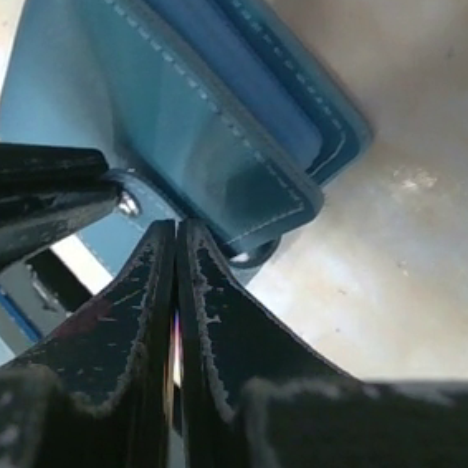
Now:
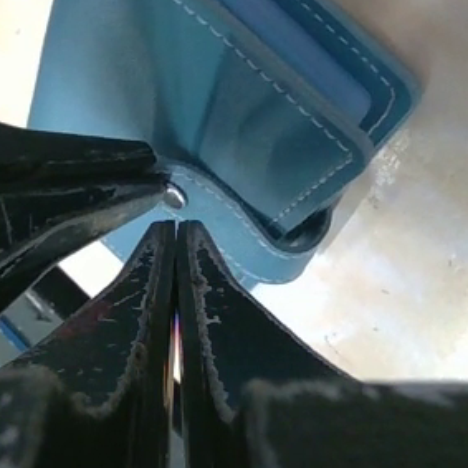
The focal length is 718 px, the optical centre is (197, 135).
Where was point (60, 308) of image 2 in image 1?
[64, 299]
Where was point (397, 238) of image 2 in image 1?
[349, 237]
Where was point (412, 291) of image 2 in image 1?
[367, 292]
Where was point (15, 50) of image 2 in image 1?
[4, 41]
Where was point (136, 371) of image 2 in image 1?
on the gripper
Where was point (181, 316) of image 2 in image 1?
on the gripper
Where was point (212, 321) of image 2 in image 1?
on the gripper
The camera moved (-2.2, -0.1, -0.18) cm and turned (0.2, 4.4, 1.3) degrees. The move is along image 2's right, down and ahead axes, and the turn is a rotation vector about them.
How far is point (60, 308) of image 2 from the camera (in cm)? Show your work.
Same point in image 1: (64, 299)
Lens distortion: small
Without the rotation = (64, 299) rotated by (-0.2, -4.4, -1.3) degrees = (10, 308)
Parallax in x = 10 − 60 = -50 px
Pixels from centre = 10 − 197 = -187 px
Depth = (focal length × move right − pixels from centre × move ahead) ÷ parallax = (718 × (-2.2) − (-187) × (-0.18)) ÷ (-50) = (-1579.6 − 33.66) ÷ (-50) = -1613.26 ÷ (-50) = 32.3 cm
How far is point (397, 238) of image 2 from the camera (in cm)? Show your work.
Same point in image 1: (349, 237)
Lens distortion: small
Without the rotation = (349, 237) rotated by (-0.2, -4.4, -1.3) degrees = (295, 235)
Parallax in x = 295 − 397 = -102 px
Pixels from centre = 295 − 197 = 98 px
Depth = (focal length × move right − pixels from centre × move ahead) ÷ parallax = (718 × (-2.2) − 98 × (-0.18)) ÷ (-102) = (-1579.6 − (-17.64)) ÷ (-102) = -1561.96 ÷ (-102) = 15.3 cm
